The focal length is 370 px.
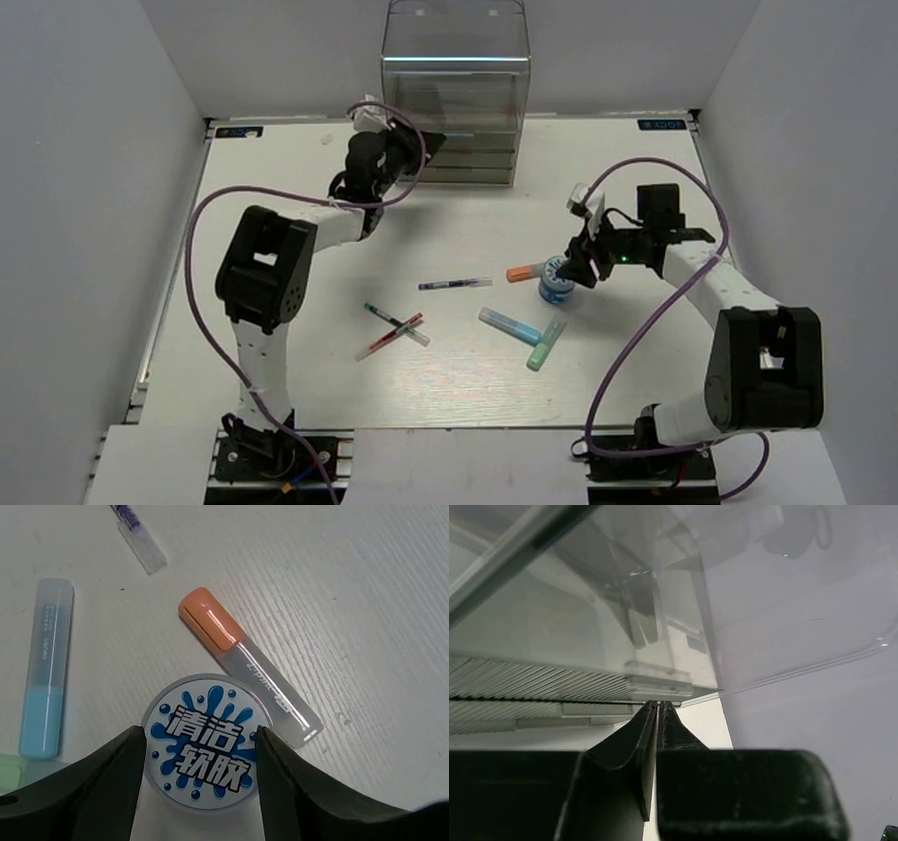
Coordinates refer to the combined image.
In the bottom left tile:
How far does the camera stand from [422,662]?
9.20 inches

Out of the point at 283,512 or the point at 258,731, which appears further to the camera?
the point at 283,512

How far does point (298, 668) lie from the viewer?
9.34 inches

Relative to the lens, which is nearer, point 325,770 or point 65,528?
point 325,770

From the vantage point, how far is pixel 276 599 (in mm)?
245

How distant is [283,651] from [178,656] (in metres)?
0.07

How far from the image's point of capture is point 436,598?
0.785ft

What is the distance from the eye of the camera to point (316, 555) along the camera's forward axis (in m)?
0.25

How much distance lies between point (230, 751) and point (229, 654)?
8.0cm

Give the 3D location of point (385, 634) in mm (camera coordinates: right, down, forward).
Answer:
(102, -24, 238)

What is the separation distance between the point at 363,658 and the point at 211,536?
12.8 centimetres

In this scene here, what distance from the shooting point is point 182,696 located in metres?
0.17

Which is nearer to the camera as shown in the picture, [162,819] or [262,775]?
[262,775]

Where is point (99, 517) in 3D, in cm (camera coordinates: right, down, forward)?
(-8.7, -10.9, 26.2)

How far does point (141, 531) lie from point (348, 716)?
18.1 centimetres

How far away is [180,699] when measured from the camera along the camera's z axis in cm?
16.8

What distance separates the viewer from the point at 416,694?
0.757 feet
